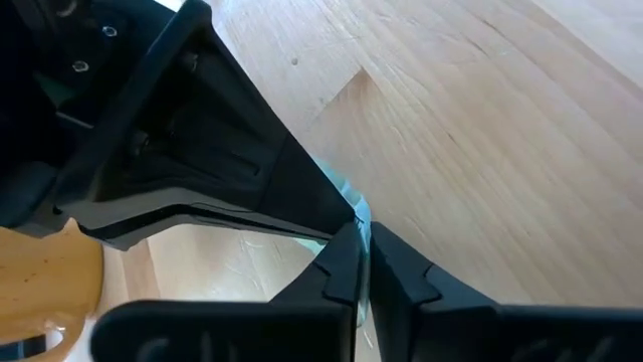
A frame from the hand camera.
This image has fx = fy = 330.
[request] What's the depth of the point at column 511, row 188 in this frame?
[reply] The distance between the lens and the point at column 511, row 188 is 9.4 centimetres.
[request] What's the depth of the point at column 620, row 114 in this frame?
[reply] The distance between the lens and the point at column 620, row 114 is 8.1 centimetres.
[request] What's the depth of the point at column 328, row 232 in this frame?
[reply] The distance between the lens and the point at column 328, row 232 is 10.7 centimetres.
